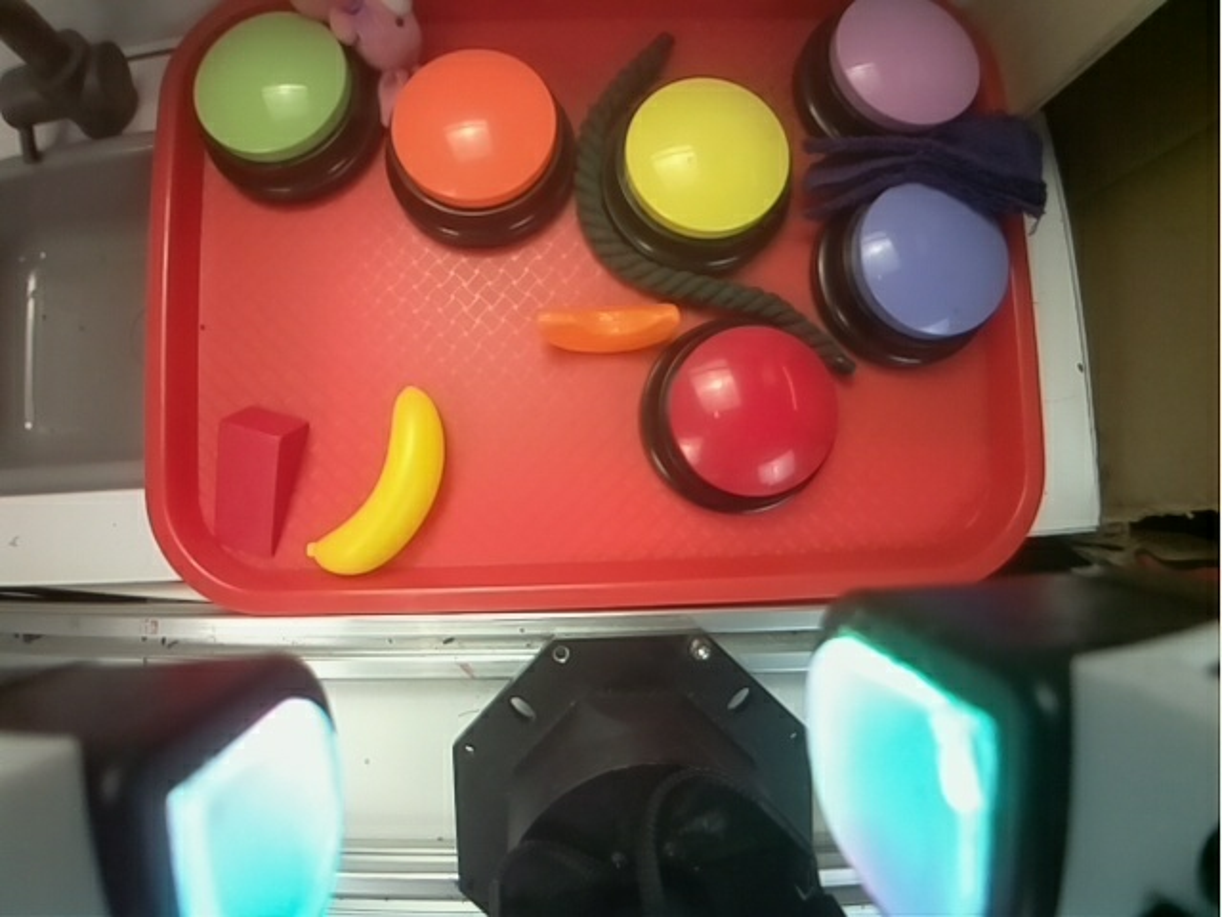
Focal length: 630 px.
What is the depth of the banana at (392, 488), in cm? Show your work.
Actual span ≈ 8.3 cm
Edges: (341, 574), (438, 412)
Span in pixels = √((438 - 341)² + (574 - 412)²) = 189 px
Depth = focal length · actual span / span in pixels = 630 · 8.3 / 189 = 27.7 cm
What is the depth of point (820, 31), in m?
0.290
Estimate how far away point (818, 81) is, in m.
0.291
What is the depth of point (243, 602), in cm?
27.8
